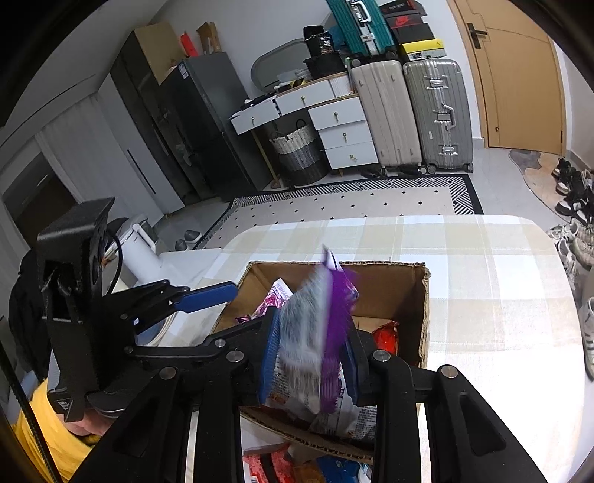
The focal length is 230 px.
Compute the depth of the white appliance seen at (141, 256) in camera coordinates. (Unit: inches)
32.8
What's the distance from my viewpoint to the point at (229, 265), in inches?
20.4
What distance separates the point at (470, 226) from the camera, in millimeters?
329
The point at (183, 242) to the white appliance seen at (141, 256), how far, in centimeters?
116.2
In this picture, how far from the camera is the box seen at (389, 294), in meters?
0.226
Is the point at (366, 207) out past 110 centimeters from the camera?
yes
